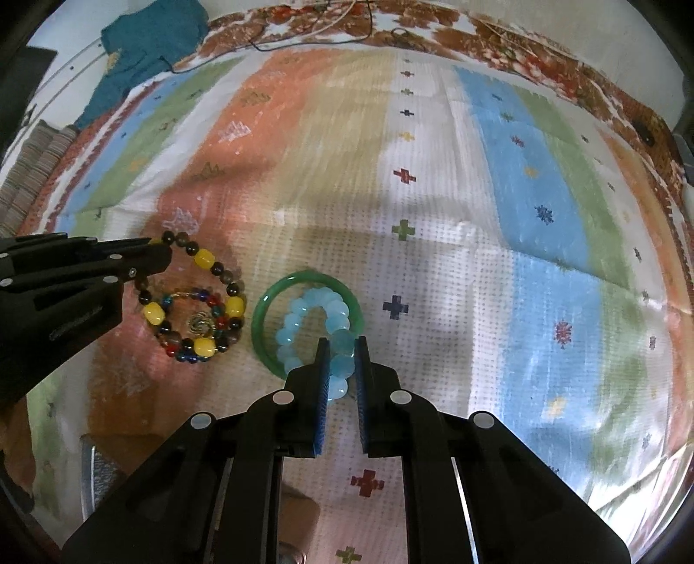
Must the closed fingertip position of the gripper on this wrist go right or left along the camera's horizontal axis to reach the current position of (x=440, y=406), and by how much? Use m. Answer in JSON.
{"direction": "right", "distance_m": 0.056}

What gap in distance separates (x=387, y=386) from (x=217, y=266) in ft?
0.45

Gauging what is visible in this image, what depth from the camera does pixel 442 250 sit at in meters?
0.18

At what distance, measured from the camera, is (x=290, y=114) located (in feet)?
0.83

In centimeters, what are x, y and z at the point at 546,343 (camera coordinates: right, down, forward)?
(14.7, 4.4, 15.3)

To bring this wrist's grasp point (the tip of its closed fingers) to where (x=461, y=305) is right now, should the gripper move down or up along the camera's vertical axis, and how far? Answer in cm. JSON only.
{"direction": "up", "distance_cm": 2.2}

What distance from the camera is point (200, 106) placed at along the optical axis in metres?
0.28

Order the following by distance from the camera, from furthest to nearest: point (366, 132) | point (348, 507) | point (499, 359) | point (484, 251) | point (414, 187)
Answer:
point (366, 132) → point (414, 187) → point (484, 251) → point (499, 359) → point (348, 507)

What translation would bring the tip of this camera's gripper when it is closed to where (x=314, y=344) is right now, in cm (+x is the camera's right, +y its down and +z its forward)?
(-2.1, 0.2, 3.5)

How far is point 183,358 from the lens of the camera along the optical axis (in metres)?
0.15

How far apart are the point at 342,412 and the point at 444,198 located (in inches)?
6.85

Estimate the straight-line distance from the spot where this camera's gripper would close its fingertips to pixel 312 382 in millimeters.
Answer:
45

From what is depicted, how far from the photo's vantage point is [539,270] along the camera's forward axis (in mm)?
170

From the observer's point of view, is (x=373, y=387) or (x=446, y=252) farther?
(x=446, y=252)

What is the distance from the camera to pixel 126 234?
0.640ft

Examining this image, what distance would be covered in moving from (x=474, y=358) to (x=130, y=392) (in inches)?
9.93

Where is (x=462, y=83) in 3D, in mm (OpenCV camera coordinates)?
(176, -303, 290)

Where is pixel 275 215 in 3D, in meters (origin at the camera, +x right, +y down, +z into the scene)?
(-0.055, -0.053, 0.198)

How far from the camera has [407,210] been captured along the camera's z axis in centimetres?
19.1

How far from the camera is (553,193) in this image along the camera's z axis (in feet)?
0.68

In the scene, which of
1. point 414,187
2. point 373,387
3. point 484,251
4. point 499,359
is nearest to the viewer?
point 373,387

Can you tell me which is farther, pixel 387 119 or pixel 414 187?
pixel 387 119

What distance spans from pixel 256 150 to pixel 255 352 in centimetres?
19.3

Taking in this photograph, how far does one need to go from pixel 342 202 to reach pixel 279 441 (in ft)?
0.56

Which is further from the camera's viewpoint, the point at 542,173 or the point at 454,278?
the point at 542,173

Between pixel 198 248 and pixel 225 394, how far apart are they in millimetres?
97

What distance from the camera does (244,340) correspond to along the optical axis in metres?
0.17
